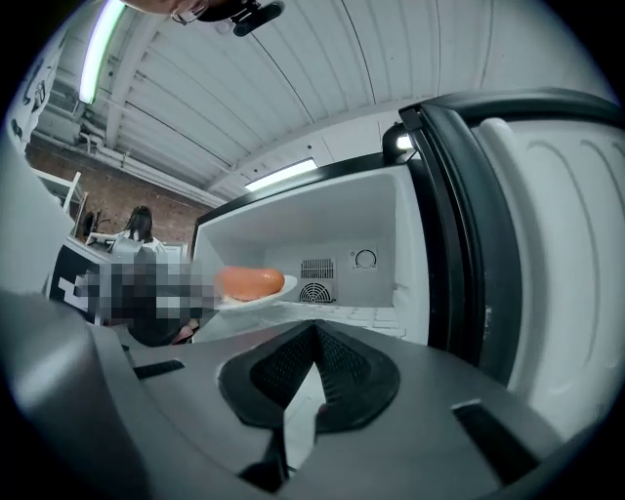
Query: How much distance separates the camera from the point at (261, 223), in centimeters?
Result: ~24.4 cm
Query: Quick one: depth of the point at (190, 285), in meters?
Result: ~0.146 m
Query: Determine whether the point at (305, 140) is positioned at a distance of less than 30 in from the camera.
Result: no
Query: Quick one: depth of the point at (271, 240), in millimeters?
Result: ~348 mm
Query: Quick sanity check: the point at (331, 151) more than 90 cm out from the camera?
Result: yes
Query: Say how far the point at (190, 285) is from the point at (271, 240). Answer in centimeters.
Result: ~21.7 cm
